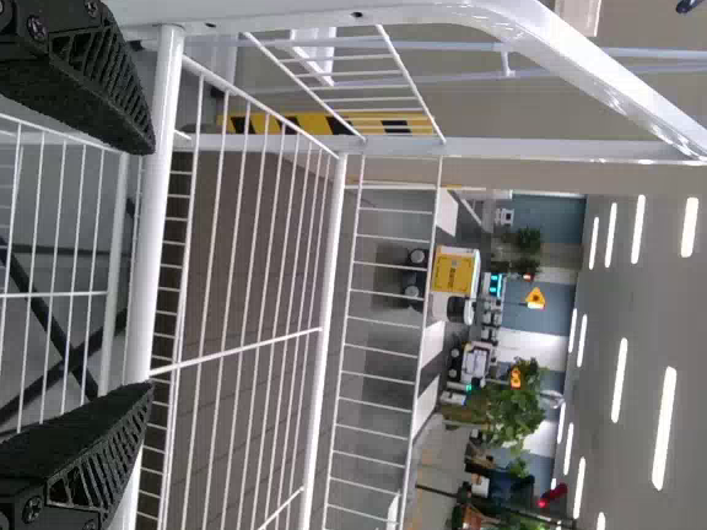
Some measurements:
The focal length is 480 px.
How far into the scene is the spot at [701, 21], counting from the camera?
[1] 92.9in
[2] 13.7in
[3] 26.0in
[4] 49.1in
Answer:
4
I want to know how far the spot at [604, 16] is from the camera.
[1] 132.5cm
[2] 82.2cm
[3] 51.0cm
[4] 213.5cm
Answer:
1
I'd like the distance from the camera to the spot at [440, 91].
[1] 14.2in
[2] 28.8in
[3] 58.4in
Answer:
3
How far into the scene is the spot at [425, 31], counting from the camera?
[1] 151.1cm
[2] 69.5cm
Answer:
1
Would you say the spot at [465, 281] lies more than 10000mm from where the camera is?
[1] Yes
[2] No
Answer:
2
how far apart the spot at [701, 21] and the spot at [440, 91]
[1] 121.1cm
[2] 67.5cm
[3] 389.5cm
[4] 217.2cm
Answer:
2
